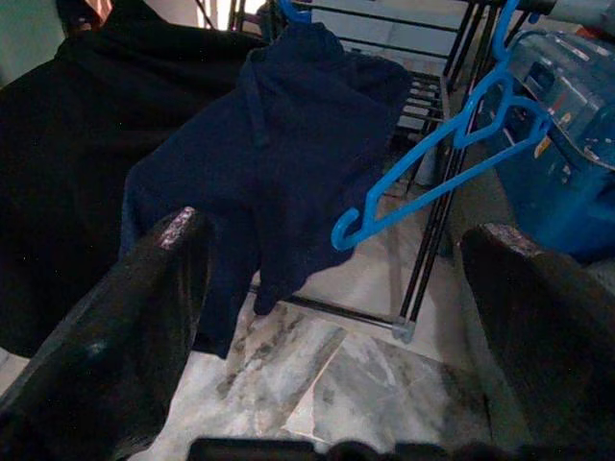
<question>Which has the larger distance to the camera, pixel (286, 254) or pixel (563, 277)?</question>
<answer>Between pixel (286, 254) and pixel (563, 277), the more distant from the lens is pixel (286, 254).</answer>
<question>Less than 87 centimeters between the lens and pixel (281, 269)? Return a boolean.</question>
<answer>true</answer>
<question>In this picture, how far from the camera is pixel (406, 391) (cm)?</question>
<answer>Pixel (406, 391) is at a depth of 90.6 centimeters.</answer>
<question>How far is pixel (14, 192) from where the picture was taken (cm)?</question>
<answer>Pixel (14, 192) has a depth from the camera of 38.8 centimeters.</answer>
